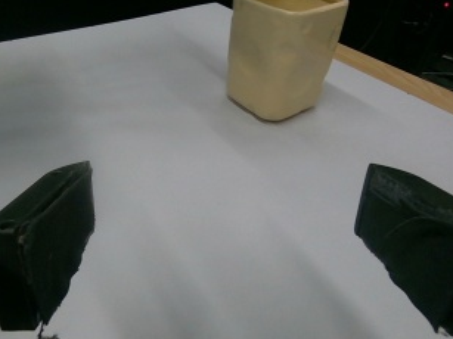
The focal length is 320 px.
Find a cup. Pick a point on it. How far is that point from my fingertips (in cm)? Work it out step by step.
Where the fingertips would meet: at (217, 189), depth ~ 11.2 cm
Cup: at (286, 50), depth ~ 26.9 cm
Ahead = object depth - fingertip depth = 26.9 - 11.2 = 15.7 cm
Right of the fingertips ~ 7.1 cm
Down from the fingertips ~ -10.5 cm
Straight-line distance = sqrt(ahead**2 + right**2 + down**2) = sqrt(15.7**2 + 7.1**2 + (-10.5)**2) = 20.2 cm
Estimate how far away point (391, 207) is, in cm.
7.8
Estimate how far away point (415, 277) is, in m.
0.071
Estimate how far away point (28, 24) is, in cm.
74.3
